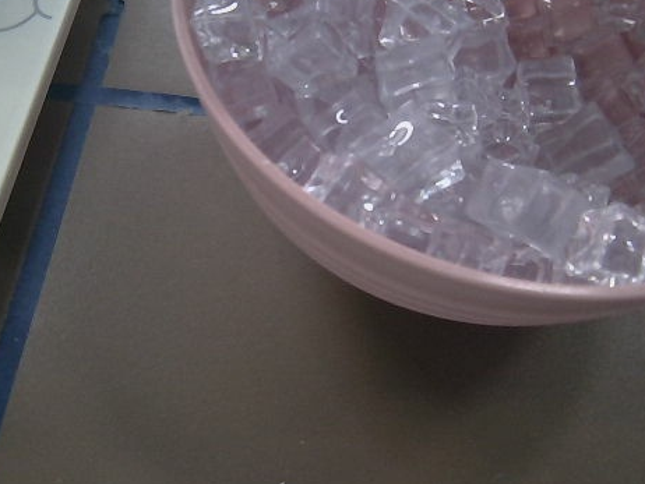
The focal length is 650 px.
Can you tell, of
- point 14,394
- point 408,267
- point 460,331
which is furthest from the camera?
point 460,331

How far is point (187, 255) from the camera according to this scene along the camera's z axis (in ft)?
0.809

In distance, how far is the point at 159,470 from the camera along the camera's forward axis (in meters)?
0.211

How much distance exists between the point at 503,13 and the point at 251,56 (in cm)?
10.1

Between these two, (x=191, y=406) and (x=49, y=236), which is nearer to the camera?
(x=191, y=406)

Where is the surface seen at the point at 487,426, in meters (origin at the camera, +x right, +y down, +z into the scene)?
(0.057, 0.063, 0.229)

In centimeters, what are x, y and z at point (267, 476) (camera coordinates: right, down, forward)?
(-1.8, 7.7, 21.4)

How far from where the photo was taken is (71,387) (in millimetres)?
219

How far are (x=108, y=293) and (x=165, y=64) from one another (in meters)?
0.113

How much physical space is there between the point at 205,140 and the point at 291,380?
0.108m

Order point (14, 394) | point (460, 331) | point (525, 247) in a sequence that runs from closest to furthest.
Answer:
point (525, 247) → point (14, 394) → point (460, 331)

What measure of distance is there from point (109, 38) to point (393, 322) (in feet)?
0.598

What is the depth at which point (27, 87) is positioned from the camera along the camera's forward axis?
0.274 m

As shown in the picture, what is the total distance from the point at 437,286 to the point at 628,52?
14.1 cm

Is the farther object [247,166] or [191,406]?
[191,406]

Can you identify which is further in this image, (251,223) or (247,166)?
(251,223)

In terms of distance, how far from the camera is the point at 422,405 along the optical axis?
0.754 ft

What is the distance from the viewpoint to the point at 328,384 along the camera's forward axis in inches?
9.05

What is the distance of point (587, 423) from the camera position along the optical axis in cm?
23.3

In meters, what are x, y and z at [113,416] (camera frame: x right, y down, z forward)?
(-0.071, 0.059, 0.217)

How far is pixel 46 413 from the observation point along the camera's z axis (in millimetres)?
215

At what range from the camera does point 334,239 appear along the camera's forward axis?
0.160 meters

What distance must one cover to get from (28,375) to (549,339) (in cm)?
18.7
